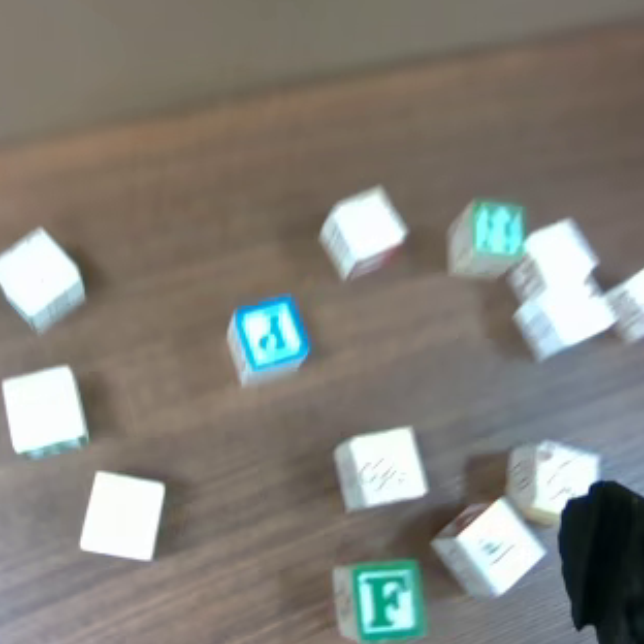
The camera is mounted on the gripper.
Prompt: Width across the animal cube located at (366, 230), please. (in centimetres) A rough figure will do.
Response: About 4 centimetres, judging by the image.

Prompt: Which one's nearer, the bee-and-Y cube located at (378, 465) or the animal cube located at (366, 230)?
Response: The bee-and-Y cube is nearer the lens.

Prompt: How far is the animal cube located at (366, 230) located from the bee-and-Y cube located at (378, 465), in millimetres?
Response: approx 120 millimetres

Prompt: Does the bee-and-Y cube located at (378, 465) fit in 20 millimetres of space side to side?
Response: no

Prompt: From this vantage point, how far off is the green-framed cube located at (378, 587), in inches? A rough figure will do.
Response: Close to 11 inches.

